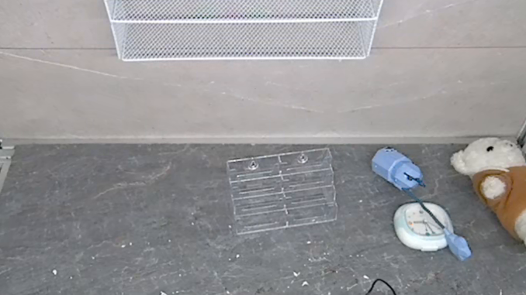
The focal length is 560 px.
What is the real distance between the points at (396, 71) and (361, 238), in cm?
34.7
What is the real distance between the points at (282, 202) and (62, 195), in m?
0.442
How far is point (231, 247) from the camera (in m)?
1.067
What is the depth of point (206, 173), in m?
1.183
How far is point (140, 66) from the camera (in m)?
1.114
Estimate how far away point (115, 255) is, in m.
1.051
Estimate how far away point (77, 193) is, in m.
1.143
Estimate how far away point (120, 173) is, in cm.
118.7
